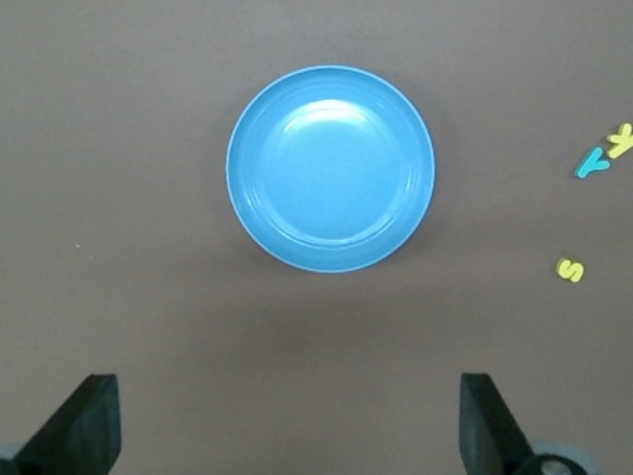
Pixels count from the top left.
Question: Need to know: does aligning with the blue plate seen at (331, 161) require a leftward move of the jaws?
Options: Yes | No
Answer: No

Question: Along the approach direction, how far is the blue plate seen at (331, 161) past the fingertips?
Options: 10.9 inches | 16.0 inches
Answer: 16.0 inches

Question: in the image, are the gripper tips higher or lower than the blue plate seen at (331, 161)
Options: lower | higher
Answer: lower

